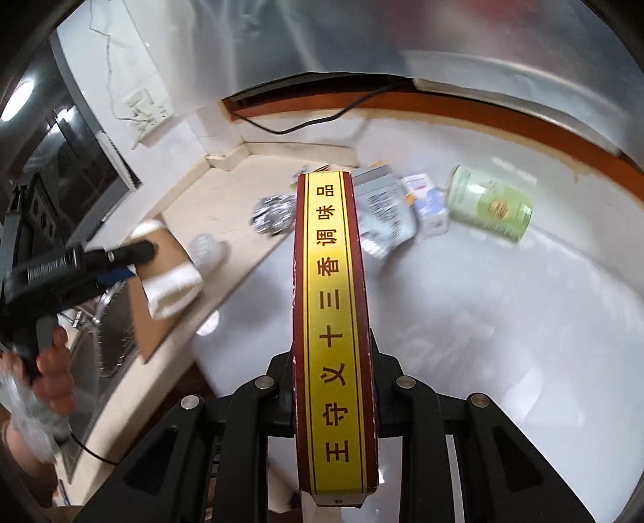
> Ranking the foil wrapper at (274, 213) and the green can at (489, 205) by distance from the camera, which comes out farther?
The foil wrapper.
> How far is the grey pouch at (382, 209) from me, looking through this camera? Answer in centimeters. Round it.
29 cm.
> When you look at this picture and think about how far things are from the camera, which would you say is nearer, the point at (273, 119) or the point at (478, 374)?
The point at (478, 374).
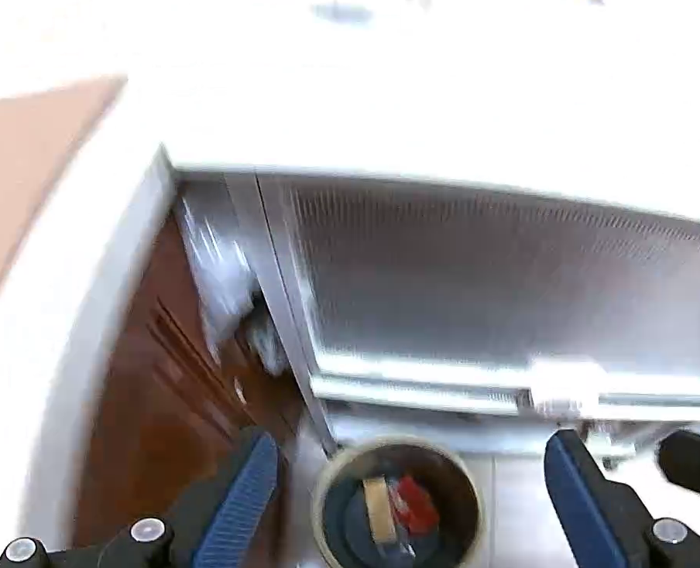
> Ranking the pale carton at (377, 501) and the point at (518, 75) by distance from the camera, which comes out farther?
The pale carton at (377, 501).
> How far is the point at (485, 125) from me, looking through this camera? Answer in centimeters. Round it.
28 cm.
> When you look at this picture and think about how far things are from the camera, which would you say is nearer, the point at (312, 128) or the point at (437, 429)?
The point at (312, 128).
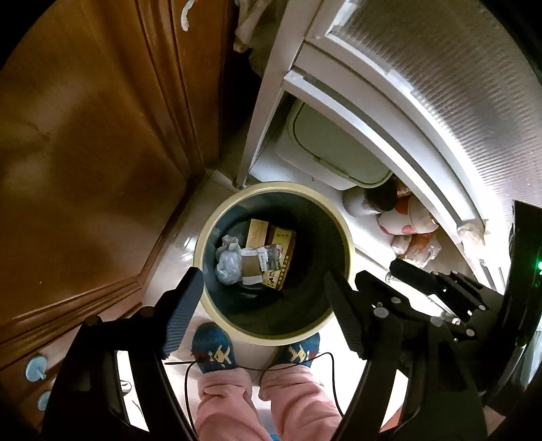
> Ranking the snack packet at (272, 257) and the round trash bin at (344, 237) by distance from the camera, which comes out farther?
The snack packet.
> How far is the point at (195, 336) from me, looking through this camera? Answer in centimeters. Round it.
44 cm.
> When you look at this picture and think about how far things are from the camera, which would you say is nearer, the point at (281, 363) or the point at (332, 219)?
The point at (332, 219).
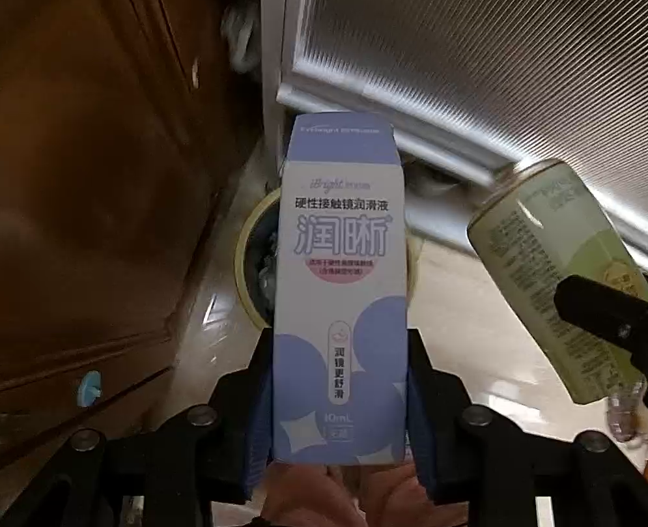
> Ranking the point at (450, 108) and the ribbed metal panel at (581, 18) by distance from the camera, which comes out farther?
The point at (450, 108).
> How far is the point at (401, 49) from me, looking through this camera? Answer in centimeters. Round it.
25 cm.
> When you look at this picture and think about how far things are from the camera, which would you say is nearer, the point at (348, 150) or the point at (457, 215)?
The point at (348, 150).
